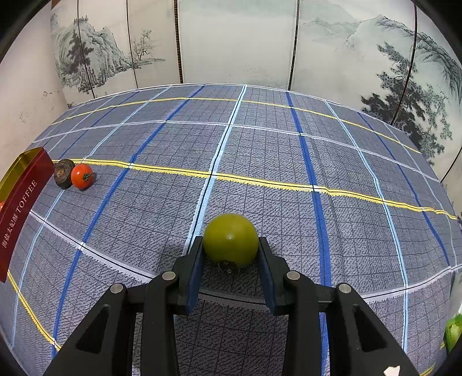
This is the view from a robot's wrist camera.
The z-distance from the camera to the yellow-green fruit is 10 cm.
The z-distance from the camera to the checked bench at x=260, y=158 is 19 cm.
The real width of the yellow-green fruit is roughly 3 cm.
